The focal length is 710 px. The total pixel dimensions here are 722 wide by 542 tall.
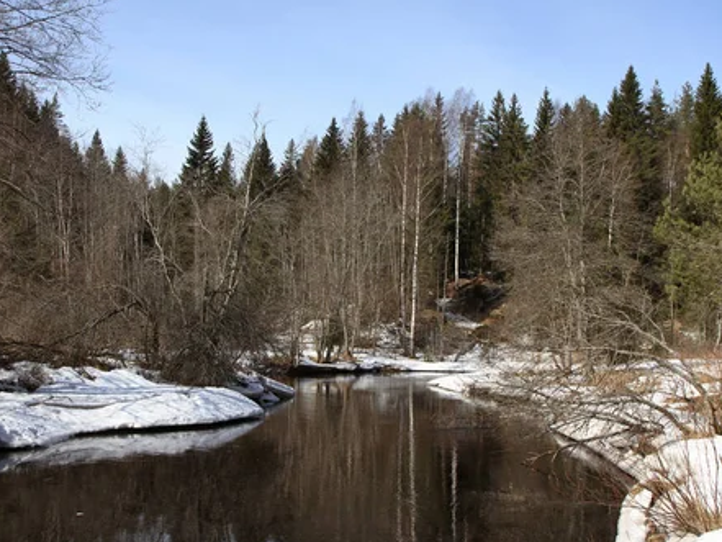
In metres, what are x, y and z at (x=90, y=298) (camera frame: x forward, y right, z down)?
(20.87, -8.01, 0.82)

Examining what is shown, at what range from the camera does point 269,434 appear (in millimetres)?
16978

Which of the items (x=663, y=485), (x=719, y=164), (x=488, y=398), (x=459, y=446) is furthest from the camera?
(x=488, y=398)

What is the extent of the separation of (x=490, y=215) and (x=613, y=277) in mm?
24771

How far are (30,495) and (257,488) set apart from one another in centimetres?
349

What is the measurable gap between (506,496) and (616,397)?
2461 mm

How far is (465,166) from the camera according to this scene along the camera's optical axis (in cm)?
5757

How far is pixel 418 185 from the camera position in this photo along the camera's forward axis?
3951cm

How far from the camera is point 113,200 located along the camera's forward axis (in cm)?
4627

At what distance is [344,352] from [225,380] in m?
15.9

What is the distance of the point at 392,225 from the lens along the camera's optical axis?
41.2 meters

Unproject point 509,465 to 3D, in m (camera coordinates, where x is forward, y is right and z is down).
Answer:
(14.00, 2.90, 3.80)

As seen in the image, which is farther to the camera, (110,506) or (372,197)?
(372,197)

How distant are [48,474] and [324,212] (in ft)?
99.7

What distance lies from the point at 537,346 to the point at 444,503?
4.34 meters

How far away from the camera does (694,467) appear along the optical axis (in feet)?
27.6

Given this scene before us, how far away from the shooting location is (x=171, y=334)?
21426 millimetres

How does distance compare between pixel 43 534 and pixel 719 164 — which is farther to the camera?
pixel 719 164

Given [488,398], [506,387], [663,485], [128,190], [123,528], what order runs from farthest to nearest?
[128,190]
[488,398]
[506,387]
[123,528]
[663,485]

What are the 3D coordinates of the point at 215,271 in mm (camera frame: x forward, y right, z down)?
(29050, -5984, -1)

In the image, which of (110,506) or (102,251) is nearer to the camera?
(110,506)

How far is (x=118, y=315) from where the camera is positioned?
2154 centimetres

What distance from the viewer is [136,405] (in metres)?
16.9
